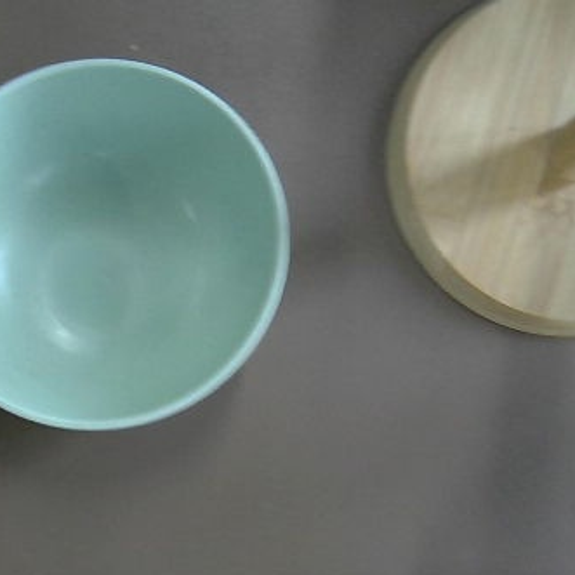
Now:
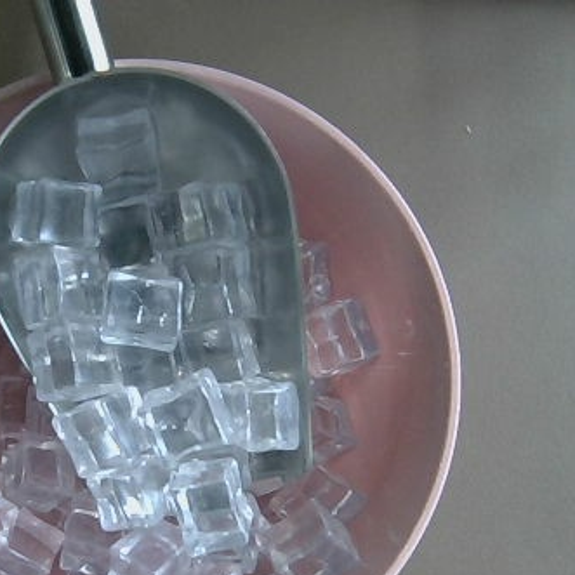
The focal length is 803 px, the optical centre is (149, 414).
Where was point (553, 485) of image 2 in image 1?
out of view
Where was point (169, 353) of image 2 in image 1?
out of view
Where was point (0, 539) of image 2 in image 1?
out of view
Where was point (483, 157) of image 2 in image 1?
out of view
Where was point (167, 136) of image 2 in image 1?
out of view
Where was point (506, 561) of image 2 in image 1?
out of view
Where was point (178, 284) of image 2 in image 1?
out of view
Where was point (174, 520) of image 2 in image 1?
out of view
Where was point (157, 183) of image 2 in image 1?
out of view
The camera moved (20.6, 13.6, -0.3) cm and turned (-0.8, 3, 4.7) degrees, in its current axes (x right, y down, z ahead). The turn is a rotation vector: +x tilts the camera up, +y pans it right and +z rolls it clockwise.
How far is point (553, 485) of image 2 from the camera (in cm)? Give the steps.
Match in image 1: out of view, so can't triangulate
Depth by eye ≈ 35.1 cm
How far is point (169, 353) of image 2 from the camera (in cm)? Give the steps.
Match in image 1: out of view, so can't triangulate
Depth by eye ≈ 25.8 cm
